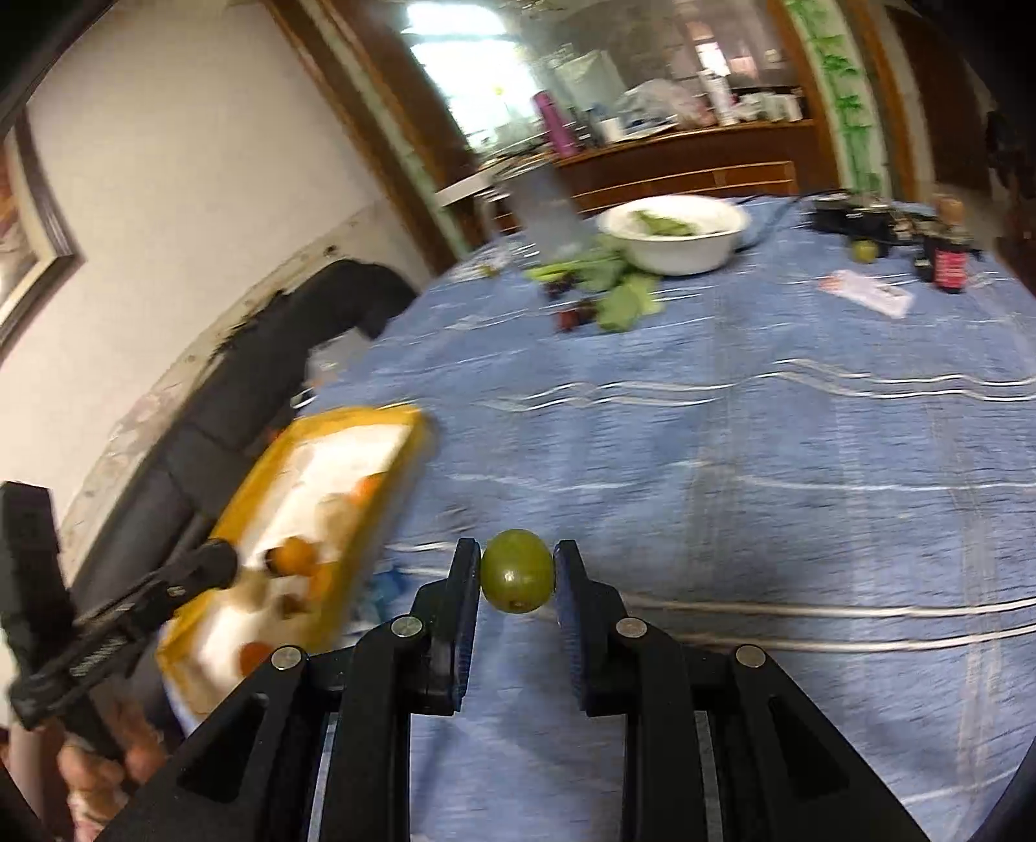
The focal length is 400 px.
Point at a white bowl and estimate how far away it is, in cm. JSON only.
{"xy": [620, 220], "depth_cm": 36.6}
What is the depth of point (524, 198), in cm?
42.2
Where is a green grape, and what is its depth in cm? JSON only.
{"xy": [516, 571], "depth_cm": 11.2}
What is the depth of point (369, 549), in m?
0.245
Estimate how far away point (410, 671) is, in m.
0.069
